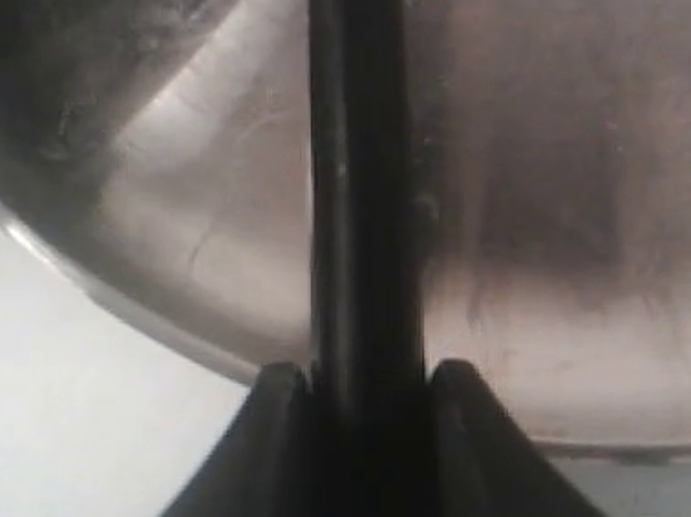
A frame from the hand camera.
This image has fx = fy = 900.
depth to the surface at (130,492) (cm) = 15.3
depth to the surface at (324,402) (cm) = 10.4
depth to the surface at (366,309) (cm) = 10.4
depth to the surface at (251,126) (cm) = 11.9
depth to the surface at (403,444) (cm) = 10.1
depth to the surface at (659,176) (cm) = 10.8
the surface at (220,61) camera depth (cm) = 11.9
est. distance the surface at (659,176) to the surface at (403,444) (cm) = 4.4
